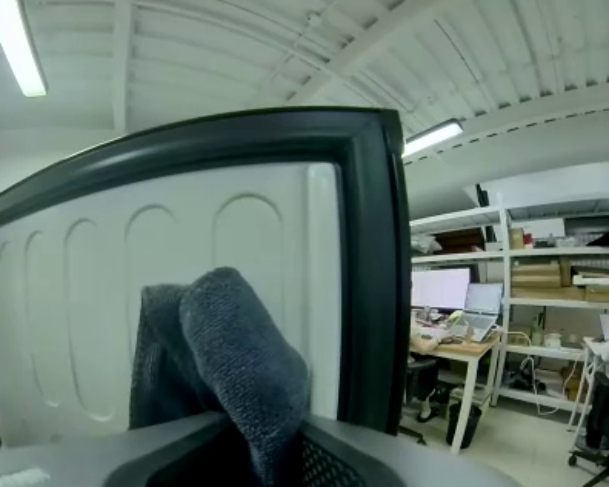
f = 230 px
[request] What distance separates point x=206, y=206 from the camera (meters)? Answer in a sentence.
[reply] The z-distance from the camera to point x=206, y=206 is 0.126 m.
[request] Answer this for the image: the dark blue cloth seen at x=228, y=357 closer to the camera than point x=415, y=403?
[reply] Yes.
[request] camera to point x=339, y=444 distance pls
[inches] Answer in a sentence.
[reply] Relative to the camera, point x=339, y=444 sits at a depth of 2.4 in.
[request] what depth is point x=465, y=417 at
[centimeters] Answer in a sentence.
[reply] Point x=465, y=417 is at a depth of 115.5 cm.
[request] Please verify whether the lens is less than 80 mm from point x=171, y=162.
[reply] No.
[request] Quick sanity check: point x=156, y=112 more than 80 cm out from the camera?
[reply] Yes.
